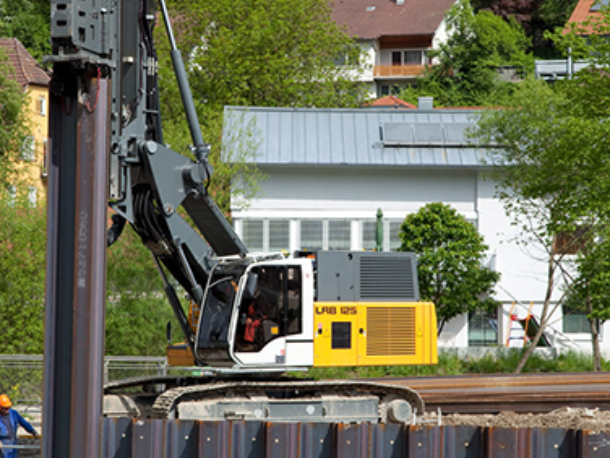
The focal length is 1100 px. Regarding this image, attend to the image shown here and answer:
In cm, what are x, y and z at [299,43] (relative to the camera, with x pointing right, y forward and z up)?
(-29, 5604, 944)

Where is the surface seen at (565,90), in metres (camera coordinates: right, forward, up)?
(6.90, 29.72, 3.69)

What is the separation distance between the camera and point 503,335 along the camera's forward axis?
4046 centimetres

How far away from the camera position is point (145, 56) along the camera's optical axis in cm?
1387

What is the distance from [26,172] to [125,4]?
2823cm

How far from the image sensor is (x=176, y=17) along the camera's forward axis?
211ft

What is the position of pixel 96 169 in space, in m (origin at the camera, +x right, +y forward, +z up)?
(-2.13, 11.15, 0.61)

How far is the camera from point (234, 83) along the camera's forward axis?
53900 mm

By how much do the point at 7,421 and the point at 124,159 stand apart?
3608 millimetres

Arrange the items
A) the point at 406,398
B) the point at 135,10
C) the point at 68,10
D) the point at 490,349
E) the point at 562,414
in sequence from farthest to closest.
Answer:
the point at 490,349 → the point at 562,414 → the point at 406,398 → the point at 135,10 → the point at 68,10

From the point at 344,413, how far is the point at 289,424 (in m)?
4.34

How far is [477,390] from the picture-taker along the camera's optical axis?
22836mm

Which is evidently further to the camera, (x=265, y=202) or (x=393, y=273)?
(x=265, y=202)

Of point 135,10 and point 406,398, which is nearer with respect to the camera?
point 135,10

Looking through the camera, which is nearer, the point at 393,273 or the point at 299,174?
the point at 393,273

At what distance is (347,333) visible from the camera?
15.7 metres

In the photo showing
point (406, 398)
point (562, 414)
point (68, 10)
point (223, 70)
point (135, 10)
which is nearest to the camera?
point (68, 10)

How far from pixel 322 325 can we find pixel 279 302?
0.72 meters

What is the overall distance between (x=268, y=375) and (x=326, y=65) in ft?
139

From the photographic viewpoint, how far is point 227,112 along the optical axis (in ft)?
128

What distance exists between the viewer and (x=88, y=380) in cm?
1096

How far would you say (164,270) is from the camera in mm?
15414

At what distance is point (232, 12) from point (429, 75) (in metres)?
20.7
